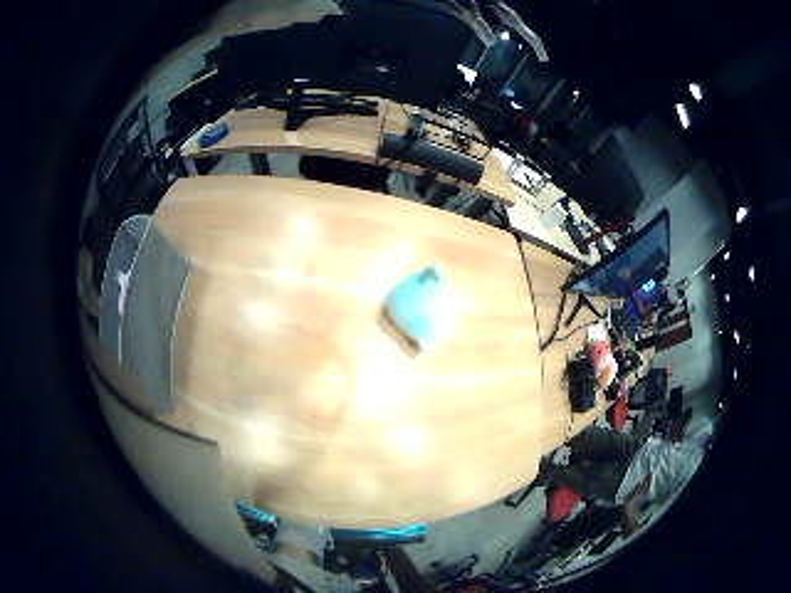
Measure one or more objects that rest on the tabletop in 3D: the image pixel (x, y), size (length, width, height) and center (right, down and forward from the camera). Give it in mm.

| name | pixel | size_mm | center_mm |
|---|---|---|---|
| light blue object | [414, 307] | [119, 82, 91] | [24, 26, 307] |

